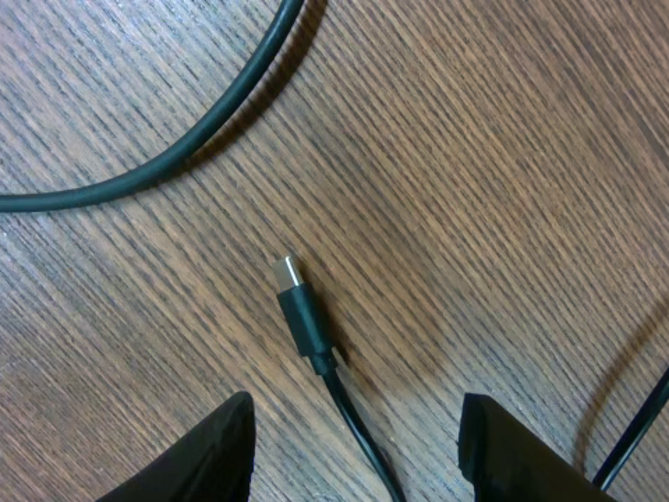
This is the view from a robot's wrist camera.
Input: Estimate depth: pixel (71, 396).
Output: Close to 0.115 metres.
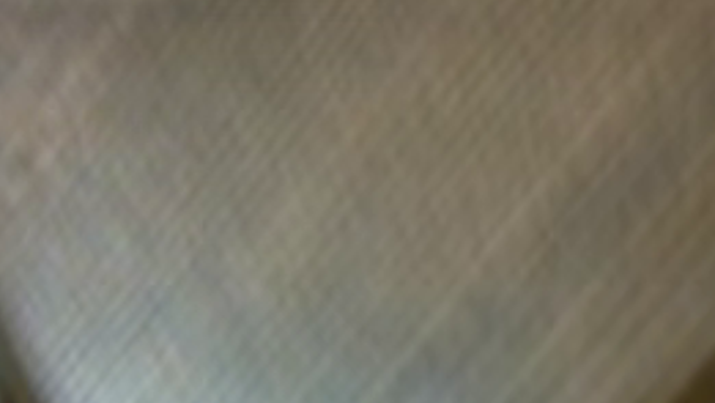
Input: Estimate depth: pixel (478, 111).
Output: Close to 0.099 metres.
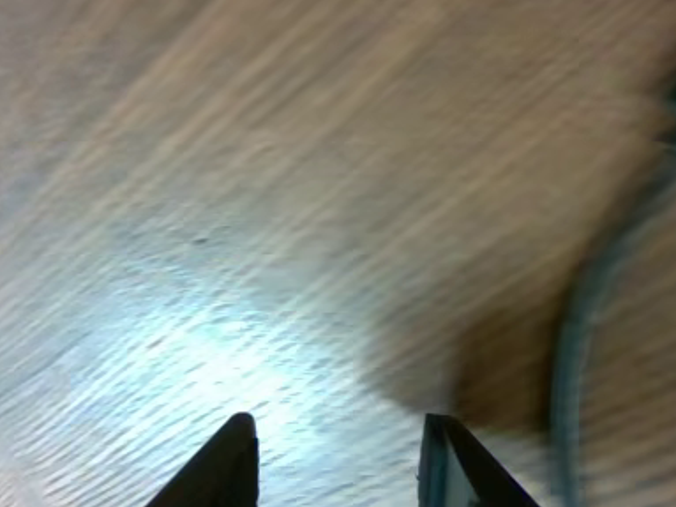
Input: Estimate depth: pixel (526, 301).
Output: Close to 0.095 metres.
